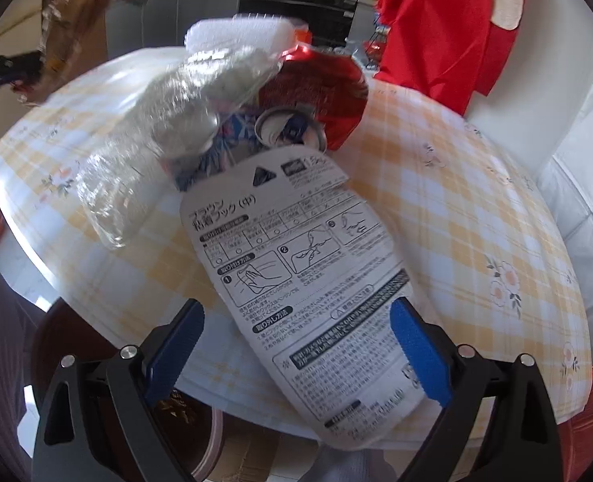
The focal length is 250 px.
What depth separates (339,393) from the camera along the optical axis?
0.094 meters

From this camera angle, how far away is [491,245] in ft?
0.660

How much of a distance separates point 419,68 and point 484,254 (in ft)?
1.431

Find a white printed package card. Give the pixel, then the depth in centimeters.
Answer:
(309,281), 12.3 centimeters

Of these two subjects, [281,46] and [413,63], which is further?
[413,63]

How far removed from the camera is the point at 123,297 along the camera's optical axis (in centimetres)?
12.2

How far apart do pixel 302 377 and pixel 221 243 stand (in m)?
0.078

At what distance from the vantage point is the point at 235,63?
0.447ft

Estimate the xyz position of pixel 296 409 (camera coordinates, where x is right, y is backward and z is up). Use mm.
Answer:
(0, -89, -73)

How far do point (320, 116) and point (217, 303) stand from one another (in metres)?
0.177

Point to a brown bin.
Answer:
(202, 437)

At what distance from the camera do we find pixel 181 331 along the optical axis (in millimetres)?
86

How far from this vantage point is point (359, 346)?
10.6 centimetres

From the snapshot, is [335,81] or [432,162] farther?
[432,162]

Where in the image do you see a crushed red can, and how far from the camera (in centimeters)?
[321,85], 18.3 centimeters

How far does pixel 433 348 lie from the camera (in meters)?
0.072

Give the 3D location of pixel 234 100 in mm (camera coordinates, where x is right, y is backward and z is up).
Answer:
(-41, -139, 92)

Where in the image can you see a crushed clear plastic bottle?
(165, 137)

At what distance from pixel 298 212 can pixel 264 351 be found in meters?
0.079

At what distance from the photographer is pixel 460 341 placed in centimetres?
13.9

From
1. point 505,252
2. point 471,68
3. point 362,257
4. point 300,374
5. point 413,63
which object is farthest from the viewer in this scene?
point 413,63
